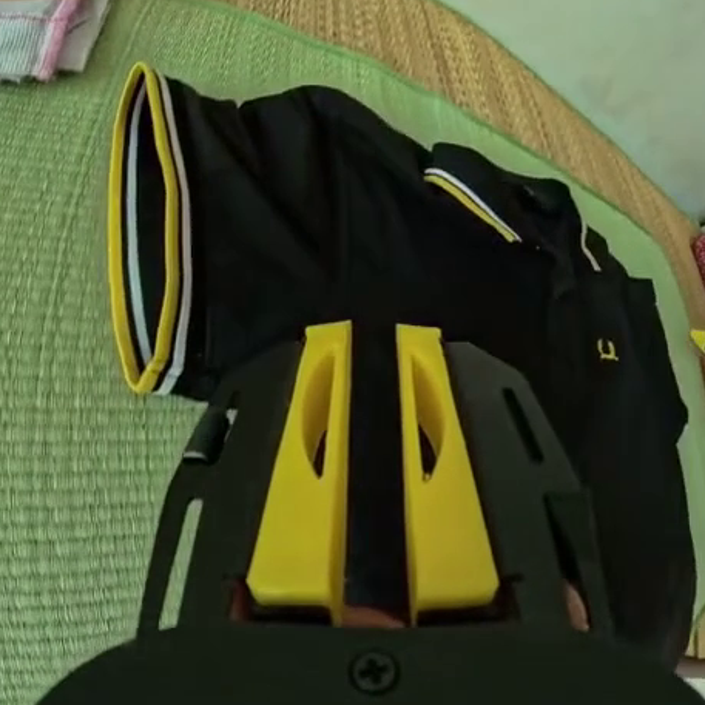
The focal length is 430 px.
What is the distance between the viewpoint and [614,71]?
3.296 feet

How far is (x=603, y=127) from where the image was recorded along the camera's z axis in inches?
49.24

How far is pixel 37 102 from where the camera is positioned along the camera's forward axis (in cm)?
30.3

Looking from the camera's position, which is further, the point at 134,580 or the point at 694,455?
the point at 694,455

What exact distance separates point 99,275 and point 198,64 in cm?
29.1

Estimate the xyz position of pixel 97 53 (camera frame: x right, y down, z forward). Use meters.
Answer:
(-0.272, -0.312, 0.347)

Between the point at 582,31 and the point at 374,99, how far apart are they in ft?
2.755

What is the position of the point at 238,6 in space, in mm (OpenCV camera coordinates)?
(-163, -474, 475)

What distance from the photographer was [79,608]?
8.91 inches

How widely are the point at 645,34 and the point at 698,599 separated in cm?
146.7

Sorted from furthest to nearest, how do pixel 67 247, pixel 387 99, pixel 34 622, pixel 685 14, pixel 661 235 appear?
pixel 661 235 > pixel 685 14 > pixel 387 99 > pixel 67 247 > pixel 34 622

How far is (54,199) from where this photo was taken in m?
0.296

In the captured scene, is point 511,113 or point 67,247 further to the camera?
point 511,113

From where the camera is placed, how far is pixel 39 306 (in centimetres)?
27.2

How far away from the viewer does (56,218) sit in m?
0.294

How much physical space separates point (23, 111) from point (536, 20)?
3.747 ft

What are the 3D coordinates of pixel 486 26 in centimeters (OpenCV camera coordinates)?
(33.3, -82.6, 88.5)

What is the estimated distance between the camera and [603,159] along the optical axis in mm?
1143

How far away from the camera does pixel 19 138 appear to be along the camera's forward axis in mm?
287

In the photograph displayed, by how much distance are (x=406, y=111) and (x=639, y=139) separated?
4.303 ft

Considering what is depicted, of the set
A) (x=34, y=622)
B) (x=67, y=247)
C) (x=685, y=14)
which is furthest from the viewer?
(x=685, y=14)

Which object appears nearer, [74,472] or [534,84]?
[74,472]

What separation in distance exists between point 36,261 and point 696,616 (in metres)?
1.235
